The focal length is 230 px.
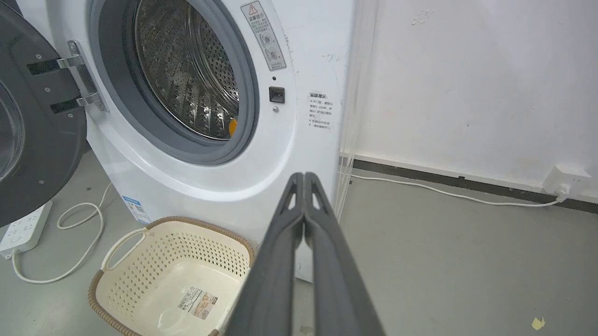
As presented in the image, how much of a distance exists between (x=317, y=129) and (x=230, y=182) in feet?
0.82

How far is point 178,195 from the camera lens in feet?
1.77

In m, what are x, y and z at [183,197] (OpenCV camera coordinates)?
(-0.270, 0.077, 0.536)

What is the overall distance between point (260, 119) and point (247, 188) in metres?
0.16

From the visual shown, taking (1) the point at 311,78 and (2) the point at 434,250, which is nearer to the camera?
(1) the point at 311,78

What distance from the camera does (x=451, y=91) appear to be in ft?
2.29

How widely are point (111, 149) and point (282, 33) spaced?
51.1cm

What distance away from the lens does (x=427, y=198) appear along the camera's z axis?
2.688 feet

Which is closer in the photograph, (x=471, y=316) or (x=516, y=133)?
(x=471, y=316)

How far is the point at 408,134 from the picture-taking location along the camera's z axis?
31.98 inches

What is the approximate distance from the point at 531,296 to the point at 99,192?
1.44 m

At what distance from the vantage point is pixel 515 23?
1.844 feet

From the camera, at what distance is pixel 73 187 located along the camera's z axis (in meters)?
0.91

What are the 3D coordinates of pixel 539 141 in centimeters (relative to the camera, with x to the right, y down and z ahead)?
(76.4, -7.5, 68.4)

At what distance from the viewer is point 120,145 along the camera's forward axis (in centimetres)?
52.2

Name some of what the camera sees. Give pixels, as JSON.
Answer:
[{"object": "power strip", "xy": [24, 231]}]

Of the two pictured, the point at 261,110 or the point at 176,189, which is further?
the point at 176,189

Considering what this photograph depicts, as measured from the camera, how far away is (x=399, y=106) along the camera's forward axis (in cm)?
77.3
